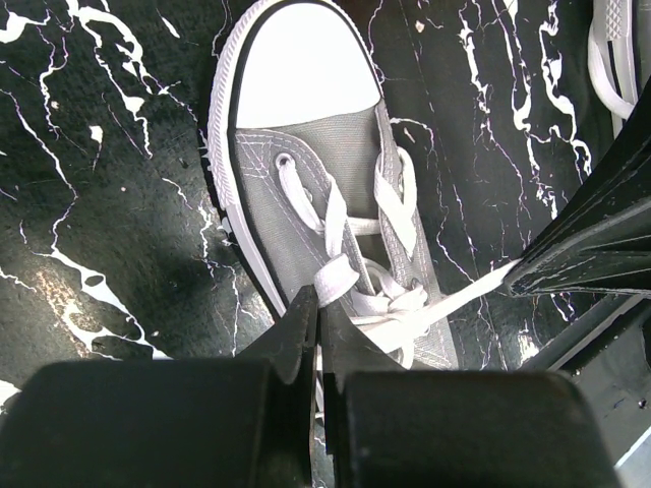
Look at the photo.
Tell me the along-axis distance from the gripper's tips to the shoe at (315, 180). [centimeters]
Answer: The shoe at (315, 180) is 4.8 centimeters ahead.
